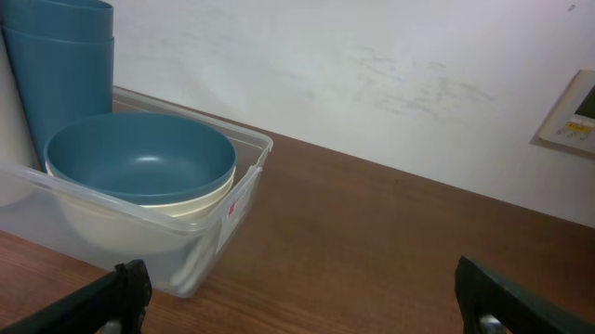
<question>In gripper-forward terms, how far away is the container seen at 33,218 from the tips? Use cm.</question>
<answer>13.9</answer>
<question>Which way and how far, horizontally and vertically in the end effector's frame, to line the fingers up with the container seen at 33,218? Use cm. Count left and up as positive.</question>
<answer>22.3, -7.5</answer>
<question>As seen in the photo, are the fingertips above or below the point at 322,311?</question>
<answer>above</answer>
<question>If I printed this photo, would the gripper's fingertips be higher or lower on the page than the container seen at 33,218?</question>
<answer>lower</answer>
